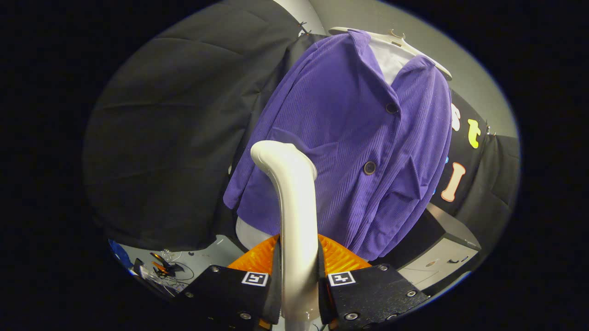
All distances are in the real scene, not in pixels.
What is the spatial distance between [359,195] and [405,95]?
21.7cm

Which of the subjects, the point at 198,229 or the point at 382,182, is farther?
the point at 198,229

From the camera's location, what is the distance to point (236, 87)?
1.898 ft

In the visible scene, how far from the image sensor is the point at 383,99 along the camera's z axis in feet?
0.617

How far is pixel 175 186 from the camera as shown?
54.8 cm

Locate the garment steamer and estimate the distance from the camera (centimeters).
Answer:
[294,207], 12.1 centimeters

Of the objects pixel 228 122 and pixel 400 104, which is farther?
pixel 228 122

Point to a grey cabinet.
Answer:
(442, 248)

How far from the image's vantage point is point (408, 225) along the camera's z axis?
233 mm

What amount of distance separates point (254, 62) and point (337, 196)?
843 millimetres

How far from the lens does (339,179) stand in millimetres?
234

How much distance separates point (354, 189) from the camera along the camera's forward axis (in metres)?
0.216

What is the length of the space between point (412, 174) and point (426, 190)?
6.3 cm

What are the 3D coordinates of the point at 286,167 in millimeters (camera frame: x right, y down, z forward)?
(-12, -4, 136)

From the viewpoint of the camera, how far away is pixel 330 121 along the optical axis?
9.08 inches

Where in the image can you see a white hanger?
[404,44]

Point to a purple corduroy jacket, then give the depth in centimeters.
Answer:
(349, 151), 22.7 centimeters

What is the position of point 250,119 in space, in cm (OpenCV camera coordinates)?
(-26.4, -31.7, 72.5)

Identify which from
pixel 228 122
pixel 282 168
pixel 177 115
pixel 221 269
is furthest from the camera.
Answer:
pixel 228 122

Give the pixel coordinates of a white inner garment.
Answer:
[391,60]

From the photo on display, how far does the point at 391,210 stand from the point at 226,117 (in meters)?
0.744

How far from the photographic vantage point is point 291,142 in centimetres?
24.8
